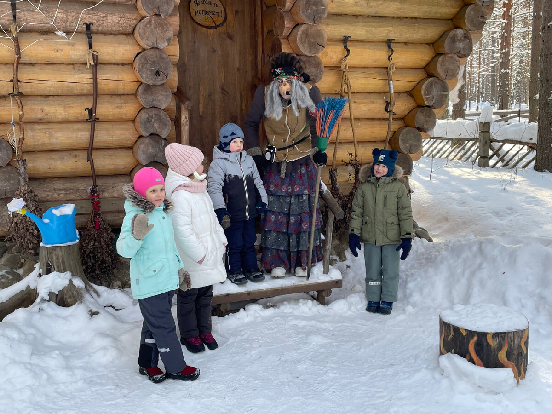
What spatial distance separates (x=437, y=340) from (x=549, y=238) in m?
2.35

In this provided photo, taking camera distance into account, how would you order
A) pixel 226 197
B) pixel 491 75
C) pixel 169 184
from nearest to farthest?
pixel 169 184
pixel 226 197
pixel 491 75

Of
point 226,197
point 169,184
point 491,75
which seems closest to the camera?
point 169,184

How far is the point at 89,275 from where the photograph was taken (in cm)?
486

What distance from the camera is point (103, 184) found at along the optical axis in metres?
5.07

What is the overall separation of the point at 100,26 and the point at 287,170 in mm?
2248

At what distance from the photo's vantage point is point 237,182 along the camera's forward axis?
4.50m

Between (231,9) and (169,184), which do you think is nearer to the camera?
(169,184)

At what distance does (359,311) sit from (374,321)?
0.27 metres

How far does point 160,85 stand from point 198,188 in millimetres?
1578

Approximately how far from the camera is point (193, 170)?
3.71 metres

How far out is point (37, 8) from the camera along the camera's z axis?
14.6ft

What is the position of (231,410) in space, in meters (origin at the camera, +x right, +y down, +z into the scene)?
(-0.27, 1.25, 2.99)

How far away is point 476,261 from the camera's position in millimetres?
4855

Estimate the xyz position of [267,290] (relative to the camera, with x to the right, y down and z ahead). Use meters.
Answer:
(-0.07, 0.77, 4.52)

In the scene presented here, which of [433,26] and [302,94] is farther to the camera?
[433,26]

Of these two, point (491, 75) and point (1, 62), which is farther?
point (491, 75)

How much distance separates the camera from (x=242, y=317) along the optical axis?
4359 mm

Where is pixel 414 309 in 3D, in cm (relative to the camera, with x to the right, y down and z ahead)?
(129, 95, 455)

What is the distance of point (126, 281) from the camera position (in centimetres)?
504

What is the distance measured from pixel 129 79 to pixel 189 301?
2403mm

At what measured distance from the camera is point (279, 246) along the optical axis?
4910 mm

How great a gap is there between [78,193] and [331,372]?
314 cm
